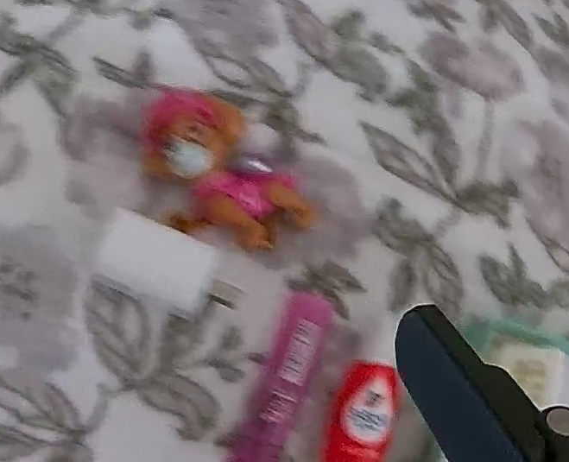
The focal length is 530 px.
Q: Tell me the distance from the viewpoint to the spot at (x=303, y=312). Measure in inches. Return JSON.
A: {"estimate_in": 9.0}
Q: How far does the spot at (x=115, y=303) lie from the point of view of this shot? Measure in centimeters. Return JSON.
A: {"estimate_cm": 22.0}
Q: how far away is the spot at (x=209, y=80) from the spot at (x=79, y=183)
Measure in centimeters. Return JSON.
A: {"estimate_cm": 8.3}
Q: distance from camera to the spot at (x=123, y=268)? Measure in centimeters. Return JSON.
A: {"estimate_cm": 18.7}
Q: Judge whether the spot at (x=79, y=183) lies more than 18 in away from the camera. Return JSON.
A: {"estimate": false}
